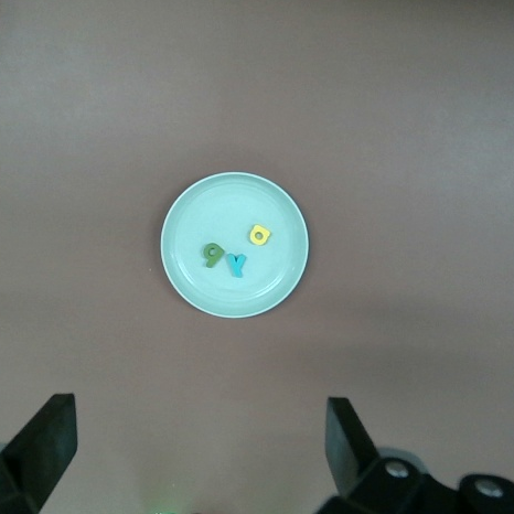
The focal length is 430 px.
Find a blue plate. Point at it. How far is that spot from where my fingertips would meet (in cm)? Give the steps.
Where the fingertips would meet: at (205, 406), depth ≈ 16.4 cm
Blue plate: at (220, 210), depth ≈ 58.4 cm
Forward = object depth - fingertip depth = 58.4 - 16.4 = 42.0 cm
Right of the fingertips ≈ -0.7 cm
Down from the fingertips ≈ -11.6 cm
Total distance = √(forward² + right² + down²) = √(42.0² + (-0.7)² + (-11.6)²) = 43.6 cm
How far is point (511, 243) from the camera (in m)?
0.593
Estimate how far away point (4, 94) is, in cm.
56.5
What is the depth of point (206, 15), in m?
0.546
